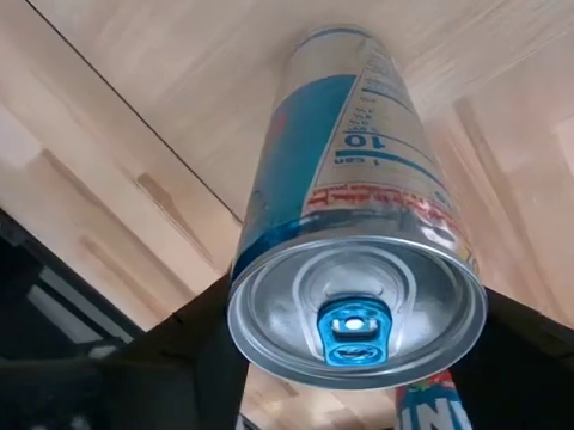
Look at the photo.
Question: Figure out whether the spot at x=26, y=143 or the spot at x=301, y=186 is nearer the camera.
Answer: The spot at x=301, y=186.

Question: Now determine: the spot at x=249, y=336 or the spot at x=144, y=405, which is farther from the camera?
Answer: The spot at x=249, y=336.

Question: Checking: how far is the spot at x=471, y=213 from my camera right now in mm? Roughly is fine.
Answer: About 256 mm.

